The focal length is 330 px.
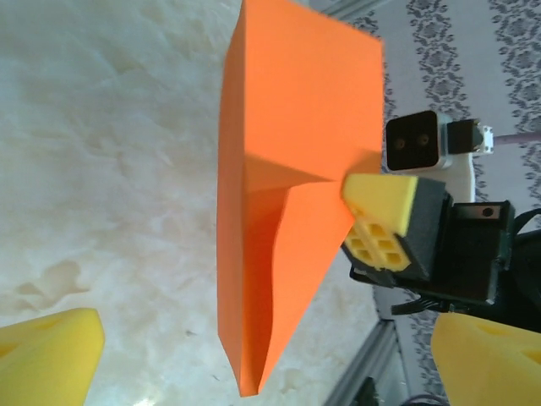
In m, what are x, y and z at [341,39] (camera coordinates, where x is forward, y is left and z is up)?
(0.172, -0.040, 0.087)

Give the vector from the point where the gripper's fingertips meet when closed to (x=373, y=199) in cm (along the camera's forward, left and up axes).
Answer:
(6.7, -5.1, 3.7)

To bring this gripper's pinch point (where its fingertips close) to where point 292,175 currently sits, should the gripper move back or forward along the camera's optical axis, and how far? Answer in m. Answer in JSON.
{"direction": "forward", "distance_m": 0.056}

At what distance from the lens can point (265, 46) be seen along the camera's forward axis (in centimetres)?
14.7

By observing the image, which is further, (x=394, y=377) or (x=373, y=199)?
(x=394, y=377)

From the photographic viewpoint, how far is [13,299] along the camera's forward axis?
202 millimetres

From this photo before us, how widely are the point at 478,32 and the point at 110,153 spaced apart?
70.1 cm

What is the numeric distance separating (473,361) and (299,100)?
0.397 feet

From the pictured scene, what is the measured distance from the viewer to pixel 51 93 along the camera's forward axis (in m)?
0.240

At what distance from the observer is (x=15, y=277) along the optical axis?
0.672ft

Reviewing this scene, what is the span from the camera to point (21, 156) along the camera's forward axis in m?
0.218

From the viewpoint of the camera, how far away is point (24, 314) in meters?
0.206

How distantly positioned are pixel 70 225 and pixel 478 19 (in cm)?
76.1

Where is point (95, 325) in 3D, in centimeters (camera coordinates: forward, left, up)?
(9.2, 4.7, -3.3)

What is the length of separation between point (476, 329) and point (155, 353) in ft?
0.847

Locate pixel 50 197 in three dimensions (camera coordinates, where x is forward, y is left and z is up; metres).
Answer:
(0.229, 0.149, 0.006)

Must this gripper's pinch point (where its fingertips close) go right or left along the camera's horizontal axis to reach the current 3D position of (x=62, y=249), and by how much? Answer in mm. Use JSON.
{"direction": "left", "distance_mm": 142}

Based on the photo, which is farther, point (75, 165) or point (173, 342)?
point (173, 342)

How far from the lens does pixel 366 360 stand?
623 mm

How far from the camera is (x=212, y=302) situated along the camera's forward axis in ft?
1.100

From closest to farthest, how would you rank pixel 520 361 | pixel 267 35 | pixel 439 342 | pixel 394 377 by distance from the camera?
pixel 520 361 < pixel 439 342 < pixel 267 35 < pixel 394 377

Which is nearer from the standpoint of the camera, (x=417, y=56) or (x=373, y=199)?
(x=373, y=199)

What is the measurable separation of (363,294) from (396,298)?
0.150 m

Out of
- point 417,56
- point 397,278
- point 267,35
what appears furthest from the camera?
point 417,56

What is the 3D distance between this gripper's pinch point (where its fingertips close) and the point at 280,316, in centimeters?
4.3

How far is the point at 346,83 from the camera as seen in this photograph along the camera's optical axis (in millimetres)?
172

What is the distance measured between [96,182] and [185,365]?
0.578ft
